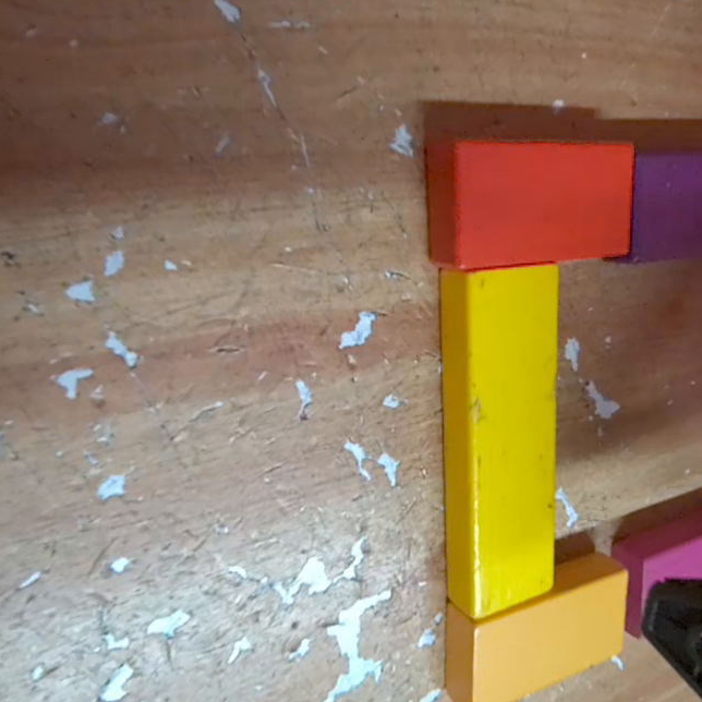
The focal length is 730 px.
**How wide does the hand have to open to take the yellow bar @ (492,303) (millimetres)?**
31

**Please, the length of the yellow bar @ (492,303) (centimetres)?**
8.9

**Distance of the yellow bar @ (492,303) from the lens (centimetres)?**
18.7

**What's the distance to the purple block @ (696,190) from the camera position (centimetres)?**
21.8

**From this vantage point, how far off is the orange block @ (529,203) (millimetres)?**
185

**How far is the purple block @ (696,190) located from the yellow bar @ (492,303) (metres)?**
0.078

